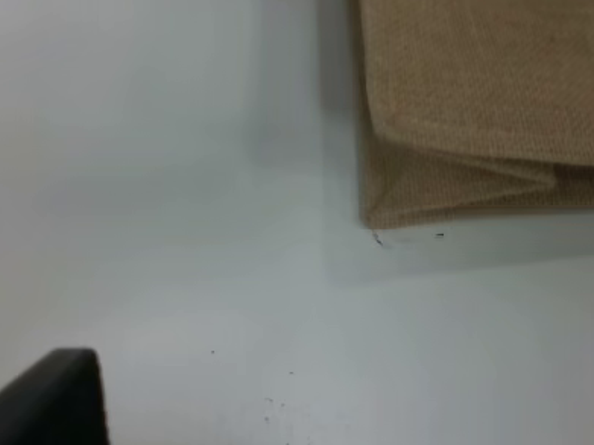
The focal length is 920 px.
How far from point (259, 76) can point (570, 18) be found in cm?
14.3

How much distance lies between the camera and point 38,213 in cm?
39.6

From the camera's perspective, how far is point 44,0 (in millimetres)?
454

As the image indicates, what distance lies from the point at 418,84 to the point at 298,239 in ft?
0.276

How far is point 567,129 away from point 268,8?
6.54 inches

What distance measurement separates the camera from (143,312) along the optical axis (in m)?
0.374

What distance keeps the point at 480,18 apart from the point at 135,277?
178mm

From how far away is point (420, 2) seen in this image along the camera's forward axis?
377 millimetres

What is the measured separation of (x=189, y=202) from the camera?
397mm

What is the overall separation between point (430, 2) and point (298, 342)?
15.0 centimetres

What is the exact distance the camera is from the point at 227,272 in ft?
1.250

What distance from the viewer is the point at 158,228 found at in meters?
0.391

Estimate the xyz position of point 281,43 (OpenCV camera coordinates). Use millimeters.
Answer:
(-7, -86, 438)

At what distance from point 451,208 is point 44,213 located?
0.171 m

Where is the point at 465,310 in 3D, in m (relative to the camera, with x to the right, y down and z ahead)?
(0.068, 0.036, 0.371)

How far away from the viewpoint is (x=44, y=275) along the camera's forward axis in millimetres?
382

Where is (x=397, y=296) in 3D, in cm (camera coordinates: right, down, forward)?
(4.1, 3.0, 37.4)

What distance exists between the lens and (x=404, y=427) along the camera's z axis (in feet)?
1.144
